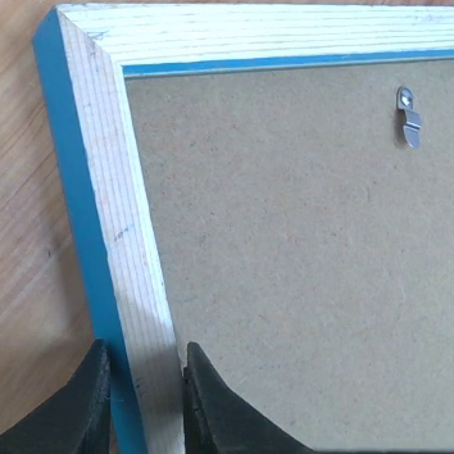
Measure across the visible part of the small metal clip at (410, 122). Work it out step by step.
Physical span ≈ 2.2 cm
Edges: (404, 86), (415, 146)
Apparent span = √((415 − 404)² + (146 − 86)²) = 61 px
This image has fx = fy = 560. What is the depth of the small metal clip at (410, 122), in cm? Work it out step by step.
Distance from the camera = focal length × physical span ÷ apparent span = 560 × 2.2 ÷ 61 = 20.2 cm
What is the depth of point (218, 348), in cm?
16.2
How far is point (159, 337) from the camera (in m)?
0.143
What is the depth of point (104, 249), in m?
0.138
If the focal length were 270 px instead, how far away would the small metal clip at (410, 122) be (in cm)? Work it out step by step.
Distance from the camera = focal length × physical span ÷ apparent span = 270 × 2.2 ÷ 61 = 9.7 cm
